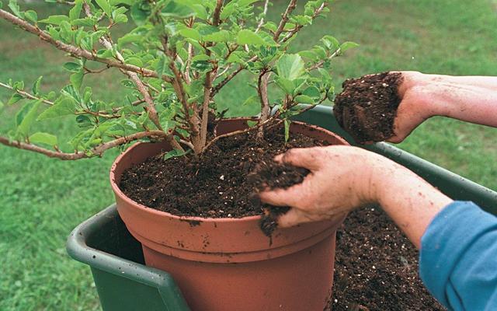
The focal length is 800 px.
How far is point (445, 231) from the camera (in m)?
0.779
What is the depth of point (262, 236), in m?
0.899
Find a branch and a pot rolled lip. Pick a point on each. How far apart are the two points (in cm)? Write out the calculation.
Branch: at (206, 103), depth ≈ 101.3 cm
Pot rolled lip: at (196, 218), depth ≈ 89.2 cm
Offset in the image plane ≈ 13.6 cm
Depth offset = 101.3 - 89.2 = 12.1 cm
Straight-line distance = √(offset in the image plane² + depth offset²) = √(13.6² + 12.1²) = 18.2 cm
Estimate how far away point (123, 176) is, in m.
1.042
